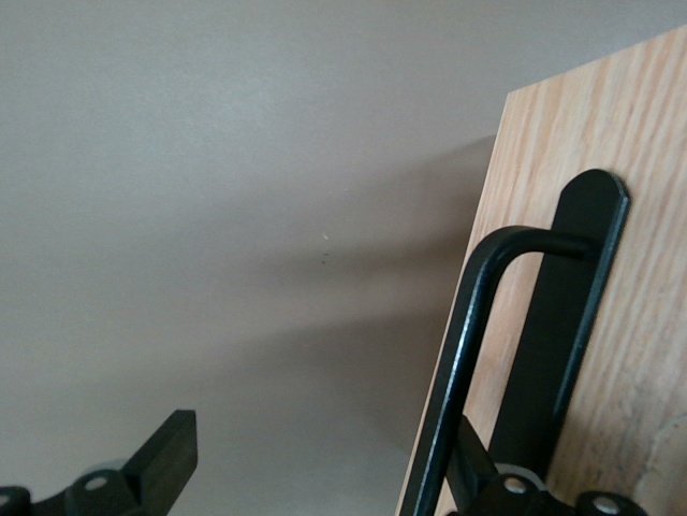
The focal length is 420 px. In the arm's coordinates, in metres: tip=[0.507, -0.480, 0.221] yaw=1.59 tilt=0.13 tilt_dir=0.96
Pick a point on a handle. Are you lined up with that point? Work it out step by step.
Handle: at (473, 311)
Going straight down, the gripper lands at: (305, 265)
Error right in the picture ≈ 0.047 m
Error up in the picture ≈ 0.046 m, ignoring height (the point only appears below the landing spot because of the viewpoint)
Picture right, in the arm's axes = (cos(yaw), sin(yaw)) = (cos(1.59), sin(1.59)) = (-0.019, 1.000)
Picture up, in the arm's axes = (-sin(yaw), cos(yaw)) = (-1.000, -0.019)
Move = error right * picture right + error up * picture up = 0.047 * (-0.019, 1.000) + 0.046 * (-1.000, -0.019) = (-0.047, 0.046) m
Goal = tip + move = (0.507, -0.480) + (-0.047, 0.046) = (0.460, -0.434) m
Length of the move = sqrt((-0.047)^2 + 0.046^2) = 0.066 m
Lined up (within 0.02 m)? 0.066 >= 0.02, so no
